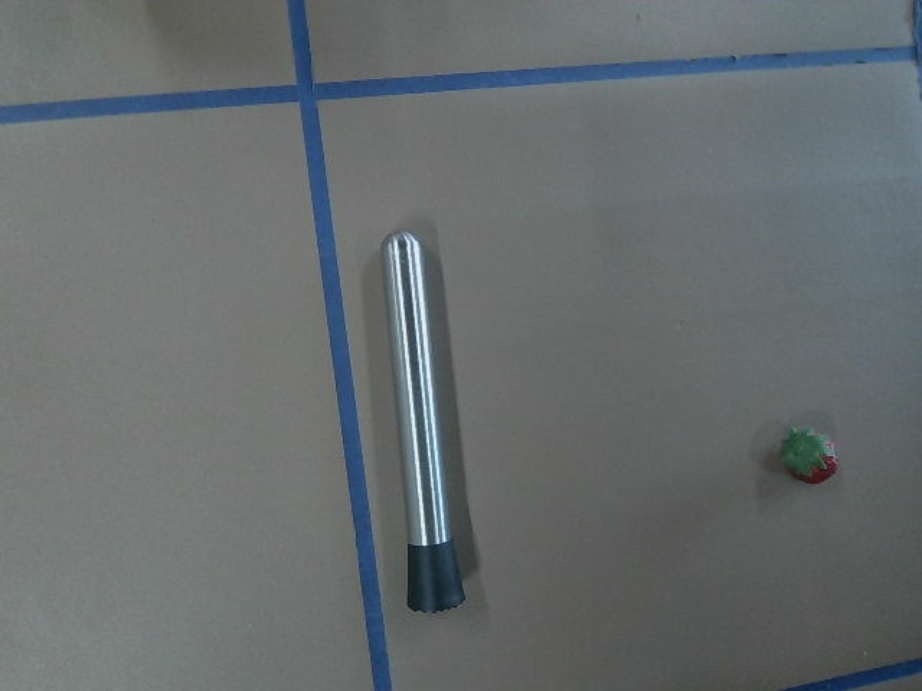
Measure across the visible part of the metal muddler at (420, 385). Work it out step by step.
True span ≈ 20.7 cm
Edge pixels: (409, 234), (437, 610)
Span in pixels = √((437 − 409)² + (610 − 234)²) = 377 px
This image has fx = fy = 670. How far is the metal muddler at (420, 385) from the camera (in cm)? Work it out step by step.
Distance from the camera = focal length × true span / span in pixels = 670 × 20.7 / 377 = 36.8 cm
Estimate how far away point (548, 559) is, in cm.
39.6
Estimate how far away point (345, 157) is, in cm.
38.5
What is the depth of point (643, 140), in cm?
41.1
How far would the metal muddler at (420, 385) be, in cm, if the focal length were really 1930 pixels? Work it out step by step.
Distance from the camera = focal length × true span / span in pixels = 1930 × 20.7 / 377 = 106.0 cm
